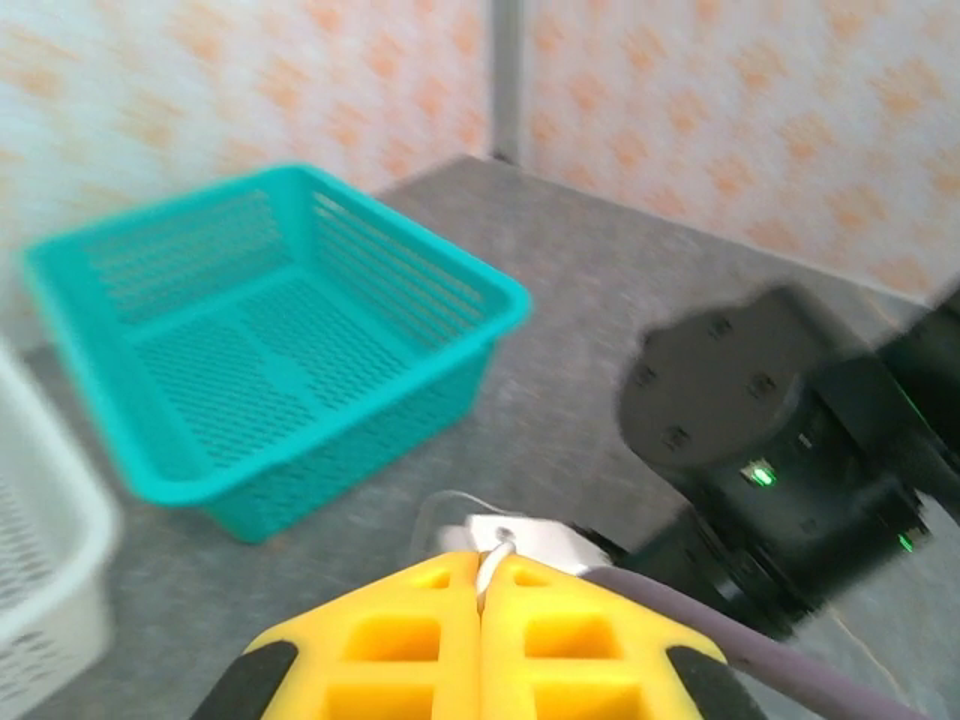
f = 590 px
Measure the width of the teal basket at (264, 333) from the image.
0.259 metres
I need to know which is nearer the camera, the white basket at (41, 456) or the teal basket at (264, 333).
the white basket
